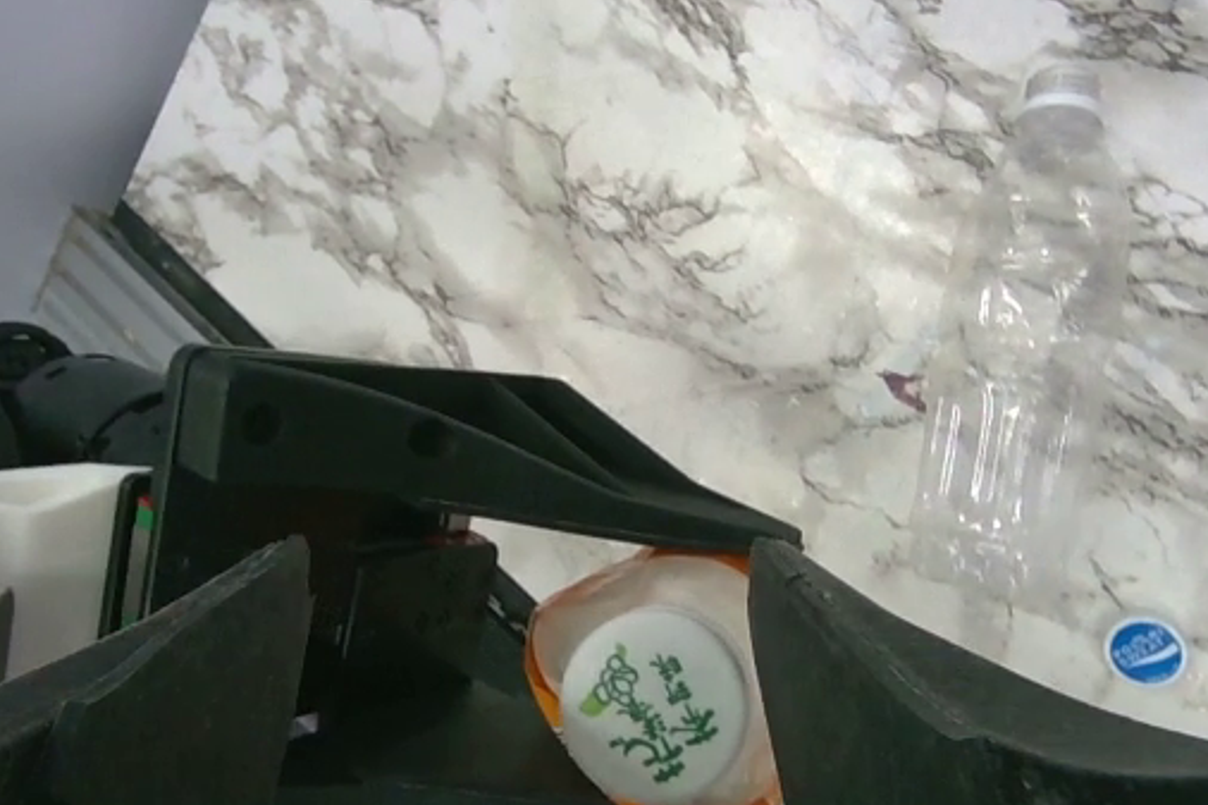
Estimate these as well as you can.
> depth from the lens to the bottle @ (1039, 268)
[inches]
15.6 inches
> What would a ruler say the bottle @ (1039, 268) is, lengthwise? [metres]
0.219 metres
